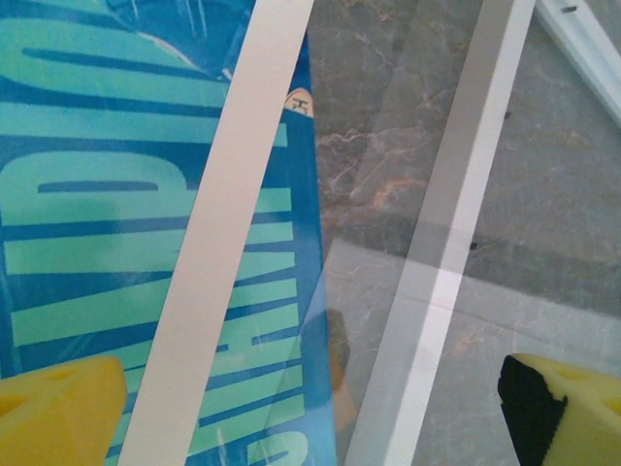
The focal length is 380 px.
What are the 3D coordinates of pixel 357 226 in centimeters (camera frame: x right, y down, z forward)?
(2.7, -0.4, 19.7)

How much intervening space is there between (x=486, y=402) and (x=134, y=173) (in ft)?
0.843

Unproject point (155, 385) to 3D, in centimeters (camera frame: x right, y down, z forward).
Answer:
(-5.7, 5.8, 14.4)

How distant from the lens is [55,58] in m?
0.127

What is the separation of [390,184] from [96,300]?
0.492 feet

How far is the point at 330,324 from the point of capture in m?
0.188

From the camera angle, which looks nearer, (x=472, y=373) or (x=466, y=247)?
(x=466, y=247)

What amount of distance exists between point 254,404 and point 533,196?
0.809 feet

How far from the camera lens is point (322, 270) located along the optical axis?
18.3 centimetres

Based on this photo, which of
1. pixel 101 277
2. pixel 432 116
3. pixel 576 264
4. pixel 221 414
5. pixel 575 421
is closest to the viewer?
pixel 575 421

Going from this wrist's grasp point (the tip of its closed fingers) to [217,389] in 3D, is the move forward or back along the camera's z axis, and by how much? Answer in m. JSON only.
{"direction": "forward", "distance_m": 0.063}

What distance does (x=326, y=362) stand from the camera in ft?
0.607

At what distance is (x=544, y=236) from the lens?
11.49 inches

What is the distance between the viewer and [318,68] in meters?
0.183

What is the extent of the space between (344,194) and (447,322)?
0.085 metres

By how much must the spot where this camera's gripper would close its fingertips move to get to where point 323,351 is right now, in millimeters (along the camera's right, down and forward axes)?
(7, 22, 90)

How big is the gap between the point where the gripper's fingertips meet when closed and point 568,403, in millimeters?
53

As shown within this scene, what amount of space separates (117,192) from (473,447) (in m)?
0.261

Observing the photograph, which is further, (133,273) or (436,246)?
(436,246)

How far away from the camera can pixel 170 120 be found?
146 mm

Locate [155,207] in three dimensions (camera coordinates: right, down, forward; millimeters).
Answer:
(-57, -10, 144)

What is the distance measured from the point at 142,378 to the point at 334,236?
10.3cm

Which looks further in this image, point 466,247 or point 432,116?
point 432,116

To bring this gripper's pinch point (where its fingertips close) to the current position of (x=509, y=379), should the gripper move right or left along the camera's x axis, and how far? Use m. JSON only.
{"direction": "right", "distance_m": 0.047}

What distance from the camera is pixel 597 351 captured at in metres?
0.340

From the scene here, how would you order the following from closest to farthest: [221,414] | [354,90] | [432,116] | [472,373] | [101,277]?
[101,277], [221,414], [354,90], [432,116], [472,373]

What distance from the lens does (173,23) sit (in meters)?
0.146
